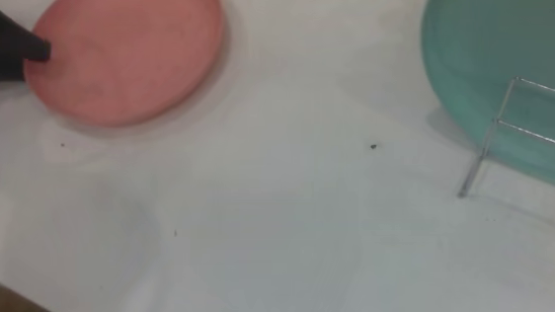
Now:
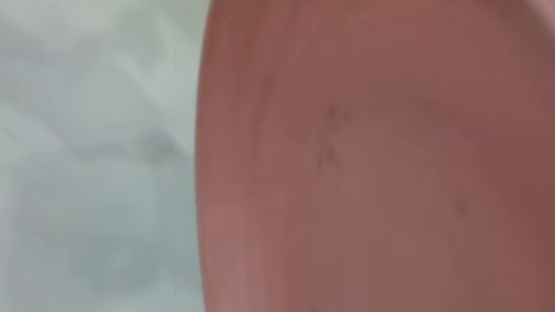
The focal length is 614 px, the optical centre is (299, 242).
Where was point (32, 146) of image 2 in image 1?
[85, 146]
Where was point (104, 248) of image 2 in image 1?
[182, 187]
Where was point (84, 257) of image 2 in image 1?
[172, 199]
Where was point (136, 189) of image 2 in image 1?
[180, 141]
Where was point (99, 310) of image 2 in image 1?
[203, 226]
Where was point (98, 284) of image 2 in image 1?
[192, 211]
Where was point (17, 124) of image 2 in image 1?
[63, 136]
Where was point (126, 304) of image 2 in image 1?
[219, 214]
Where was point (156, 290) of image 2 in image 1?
[235, 196]
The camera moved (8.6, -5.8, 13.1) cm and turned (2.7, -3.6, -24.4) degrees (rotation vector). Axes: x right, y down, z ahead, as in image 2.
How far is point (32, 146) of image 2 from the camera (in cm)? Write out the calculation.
Same point in image 1: (85, 146)
Lens distortion: small
Corrected for the turn = (85, 146) rotated by (-2.7, 3.6, 24.4) degrees = (179, 106)
Shift in x = 179 − 32 = 147 px
Pixels from centre = 179 − 299 = -120 px
Depth = (focal length × move right − pixels from centre × move ahead) ÷ shift = (614 × 8.6 − (-120) × 13.1) ÷ 147 = (5280.4 − (-1572)) ÷ 147 = 6852.4 ÷ 147 = 46.6 cm
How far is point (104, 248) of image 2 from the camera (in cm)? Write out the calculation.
Same point in image 1: (182, 187)
Lens distortion: small
Corrected for the turn = (182, 187) rotated by (-2.7, 3.6, 24.4) degrees = (247, 181)
Shift in x = 247 − 104 = 143 px
Pixels from centre = 247 − 299 = -52 px
Depth = (focal length × move right − pixels from centre × move ahead) ÷ shift = (614 × 8.6 − (-52) × 13.1) ÷ 143 = (5280.4 − (-681.2)) ÷ 143 = 5961.6 ÷ 143 = 41.7 cm
